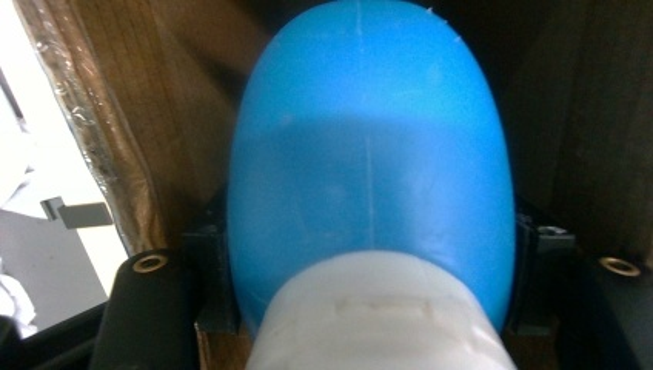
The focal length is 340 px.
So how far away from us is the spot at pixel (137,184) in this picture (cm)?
approximately 6.6 cm
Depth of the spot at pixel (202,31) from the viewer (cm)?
approximately 9.5 cm
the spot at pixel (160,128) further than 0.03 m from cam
yes
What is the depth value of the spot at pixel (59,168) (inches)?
approximately 10.6 in
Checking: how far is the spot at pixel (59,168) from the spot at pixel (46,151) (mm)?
approximately 15 mm
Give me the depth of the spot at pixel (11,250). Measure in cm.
approximately 115.9 cm
